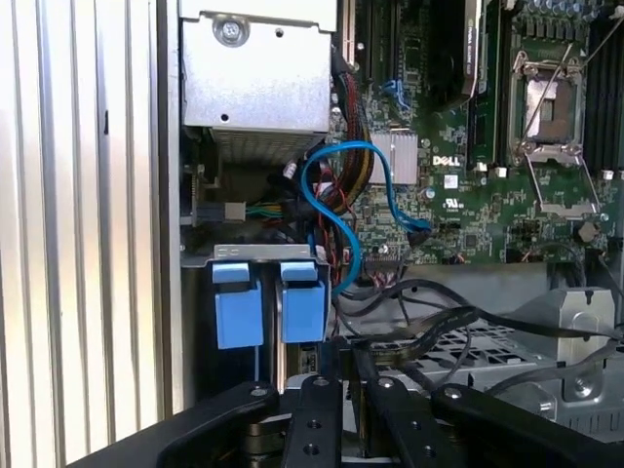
- Is the spot at pixel <371, 424> farther from the camera than the silver power supply at pixel <255, 79>, or is it the other way around?
- the silver power supply at pixel <255, 79>
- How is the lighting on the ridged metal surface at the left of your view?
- Bright, with shiny highlights
- Find the distance between the spot at pixel <389, 387> and the camera.
- 10.9 cm
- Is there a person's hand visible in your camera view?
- No, there is no hand in view.
- What's the distance from my viewpoint to the spot at pixel <608, 170>?
- 36.3 cm
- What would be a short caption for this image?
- Robot gripper over an open Dell computer
